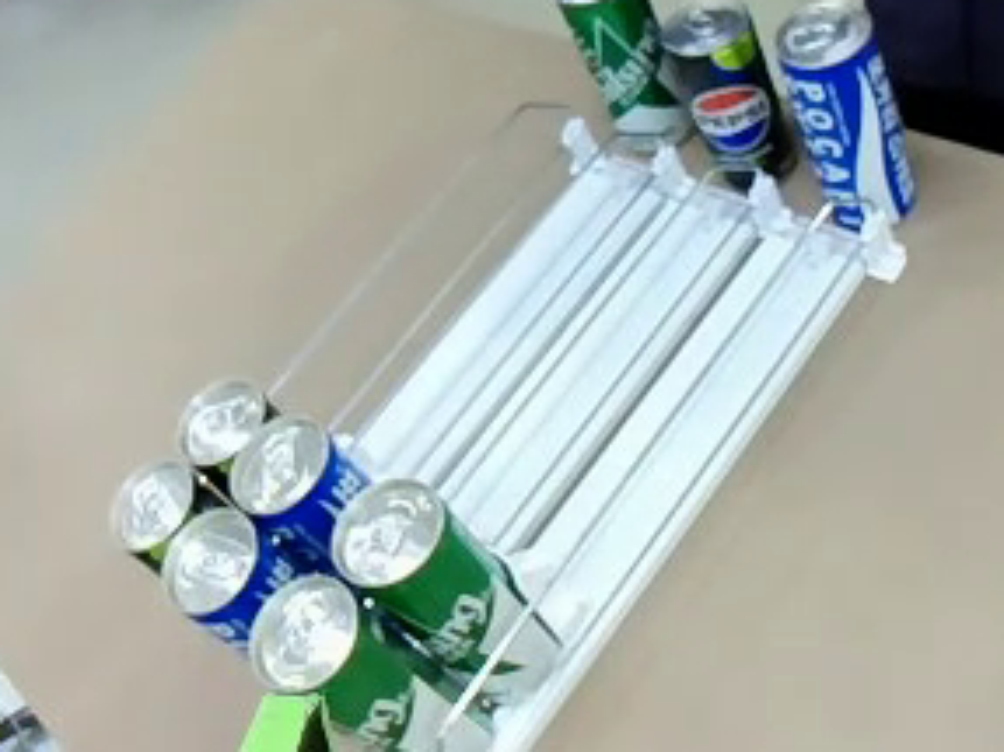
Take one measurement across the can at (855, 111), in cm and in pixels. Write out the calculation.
Real size ≈ 5.3 cm
Endpoints: (797, 128), (894, 100)
Size in the image = √((894 − 797)² + (128 − 100)²) = 101 px
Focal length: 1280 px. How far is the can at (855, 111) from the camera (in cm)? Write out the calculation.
Depth = focal length × real size ÷ size in the image = 1280 × 5.3 ÷ 101 = 67.2 cm
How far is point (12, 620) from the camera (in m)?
0.828
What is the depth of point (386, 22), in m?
1.115
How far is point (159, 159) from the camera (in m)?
1.153
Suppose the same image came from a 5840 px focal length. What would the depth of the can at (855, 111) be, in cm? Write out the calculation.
Depth = focal length × real size ÷ size in the image = 5840 × 5.3 ÷ 101 = 306.5 cm
